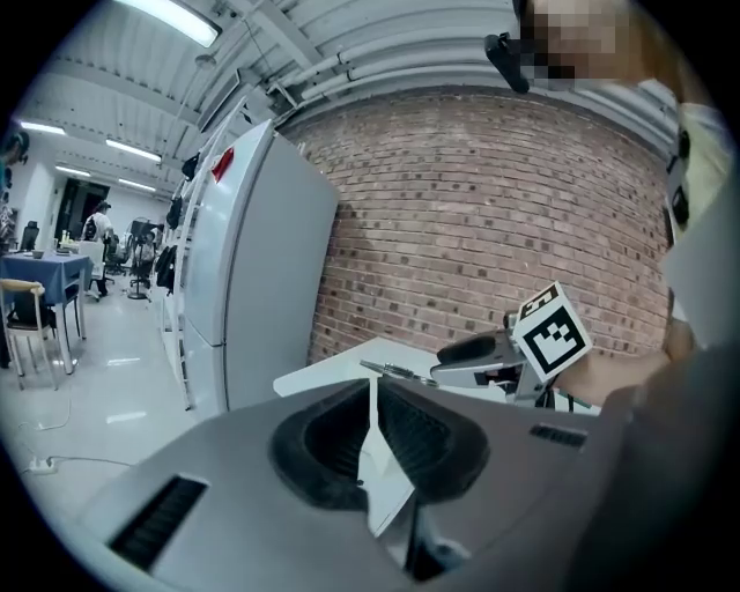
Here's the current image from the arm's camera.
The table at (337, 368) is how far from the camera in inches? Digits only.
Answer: 18.4
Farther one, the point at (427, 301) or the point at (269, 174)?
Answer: point at (427, 301)
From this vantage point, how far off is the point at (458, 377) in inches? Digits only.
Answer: 7.8
